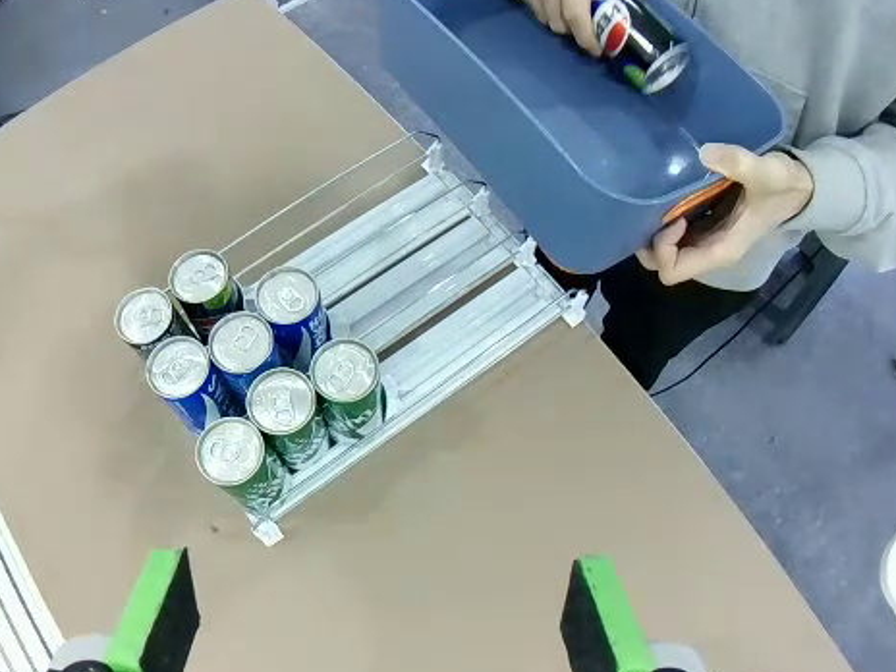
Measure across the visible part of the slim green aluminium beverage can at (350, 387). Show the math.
Actual span ≈ 4.4 cm
Edges: (322, 398), (378, 378)
Apparent span = √((378 − 322)² + (398 − 378)²) = 59 px
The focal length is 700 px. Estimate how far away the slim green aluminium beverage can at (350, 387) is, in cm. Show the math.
Distance = focal length × actual span ÷ apparent span = 700 × 4.4 ÷ 59 = 52.2 cm
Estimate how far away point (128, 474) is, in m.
0.644
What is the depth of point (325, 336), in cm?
59.2
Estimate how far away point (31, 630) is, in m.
0.719
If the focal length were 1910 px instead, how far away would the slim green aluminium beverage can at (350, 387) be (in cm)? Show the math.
Distance = focal length × actual span ÷ apparent span = 1910 × 4.4 ÷ 59 = 142.4 cm
